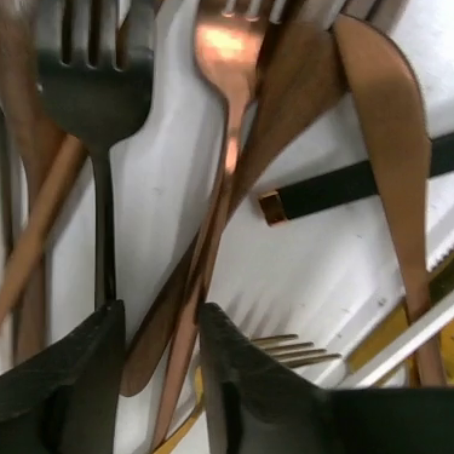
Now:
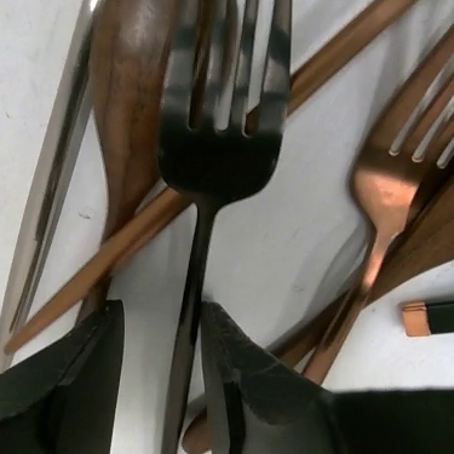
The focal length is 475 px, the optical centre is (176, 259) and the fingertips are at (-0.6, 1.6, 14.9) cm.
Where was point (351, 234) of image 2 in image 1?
[204, 114]
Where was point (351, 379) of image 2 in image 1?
[231, 283]
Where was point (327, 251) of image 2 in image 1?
[186, 140]
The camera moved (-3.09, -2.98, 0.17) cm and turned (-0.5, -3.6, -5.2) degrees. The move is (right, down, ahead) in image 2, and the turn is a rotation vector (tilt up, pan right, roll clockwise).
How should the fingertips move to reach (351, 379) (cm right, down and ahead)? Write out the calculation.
In image 1: (231, 283)
Lens distortion: small
Corrected for the turn = (231, 283) rotated by (0.5, 3.6, 5.2) degrees = (259, 285)
Disparity in y = 285 - 379 = -94 px
Pixels from centre = 285 - 259 = 26 px
Depth = (focal length * move down - pixels from centre * move ahead) / disparity = (475 * (-2.98) - 26 * 0.17) / (-94) = (-1415.5 - 4.42) / (-94) = -1419.92 / (-94) = 15.1 cm
Right of the camera = (x - centre x) * depth / focal length = (351 - 176) * 15.1 / 475 = 5.6 cm
Down from the camera = (y - centre y) * depth / focal length = (379 - 259) * 15.1 / 475 = 3.8 cm
Offset = (right, down, depth) - fingertips = (5.6, 3.8, 15.1) - (-0.6, 1.6, 14.9) = (6.2, 2.2, 0.2) cm
Between the fingers? no
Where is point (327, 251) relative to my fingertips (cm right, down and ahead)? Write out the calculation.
In image 1: (186, 140)
Lens distortion: small
Corrected for the turn = (186, 140) rotated by (0.5, 3.6, 5.2) degrees = (227, 138)
Disparity in y = 138 - 251 = -113 px
Pixels from centre = 138 - 259 = -121 px
Depth = (focal length * move down - pixels from centre * move ahead) / disparity = (475 * (-2.98) - (-121) * 0.17) / (-113) = (-1415.5 - (-20.57)) / (-113) = -1394.93 / (-113) = 12.3 cm
Right of the camera = (x - centre x) * depth / focal length = (327 - 176) * 12.3 / 475 = 3.9 cm
Down from the camera = (y - centre y) * depth / focal length = (251 - 259) * 12.3 / 475 = -0.2 cm
Offset = (right, down, depth) - fingertips = (3.9, -0.2, 12.3) - (-0.6, 1.6, 14.9) = (4.5, -1.8, -2.6) cm
Between the fingers? no
